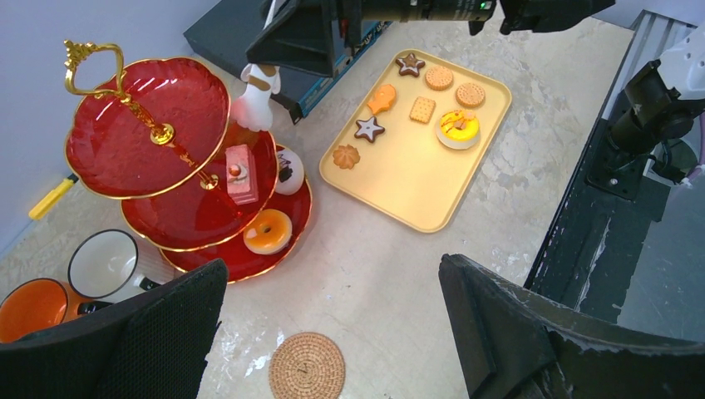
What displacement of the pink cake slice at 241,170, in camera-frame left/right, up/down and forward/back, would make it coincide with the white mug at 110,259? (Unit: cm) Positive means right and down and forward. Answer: (-19, 11, 4)
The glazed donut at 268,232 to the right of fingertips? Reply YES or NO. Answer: NO
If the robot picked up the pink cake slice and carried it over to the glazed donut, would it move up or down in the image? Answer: down
